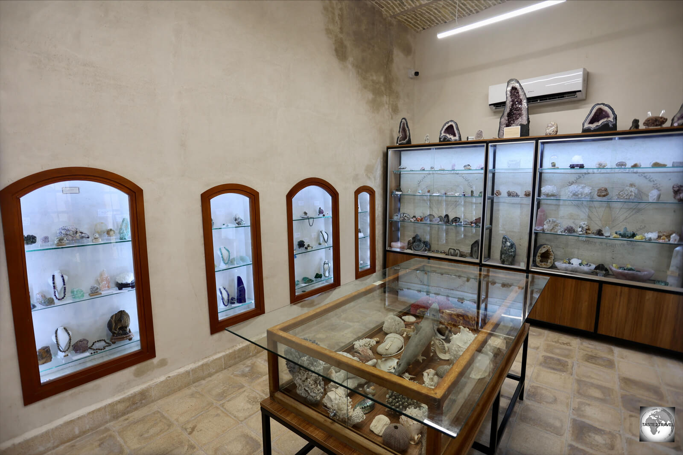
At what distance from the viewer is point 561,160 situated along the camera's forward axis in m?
4.29

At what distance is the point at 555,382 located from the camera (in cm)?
317

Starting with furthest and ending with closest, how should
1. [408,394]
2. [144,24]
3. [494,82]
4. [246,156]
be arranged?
[494,82] > [246,156] > [144,24] > [408,394]

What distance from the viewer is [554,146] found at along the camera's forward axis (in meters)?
4.30

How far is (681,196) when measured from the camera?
3594 mm

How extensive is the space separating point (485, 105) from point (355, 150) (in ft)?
7.20

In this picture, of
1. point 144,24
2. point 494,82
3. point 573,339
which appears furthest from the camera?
point 494,82

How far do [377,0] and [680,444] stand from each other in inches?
225

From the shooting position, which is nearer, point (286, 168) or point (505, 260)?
point (286, 168)

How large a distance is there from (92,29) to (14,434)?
2844 millimetres

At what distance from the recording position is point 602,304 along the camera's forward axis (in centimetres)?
392

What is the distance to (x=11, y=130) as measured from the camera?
7.06 feet

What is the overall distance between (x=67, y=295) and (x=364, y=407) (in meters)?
2.37

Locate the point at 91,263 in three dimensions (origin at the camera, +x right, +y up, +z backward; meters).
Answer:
(-1.94, -0.28, -2.63)

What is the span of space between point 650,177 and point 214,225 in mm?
4785

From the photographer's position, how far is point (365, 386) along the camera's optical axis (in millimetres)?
1421

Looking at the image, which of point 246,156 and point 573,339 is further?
point 573,339

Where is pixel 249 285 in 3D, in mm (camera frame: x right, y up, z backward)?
(-1003, -628, -3689)

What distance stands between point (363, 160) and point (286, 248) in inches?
75.8

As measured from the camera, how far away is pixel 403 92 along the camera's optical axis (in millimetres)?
5695

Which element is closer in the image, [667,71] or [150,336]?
[150,336]

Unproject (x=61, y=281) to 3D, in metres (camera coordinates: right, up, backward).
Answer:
(-2.06, -0.40, -2.49)

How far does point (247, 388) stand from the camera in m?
3.10
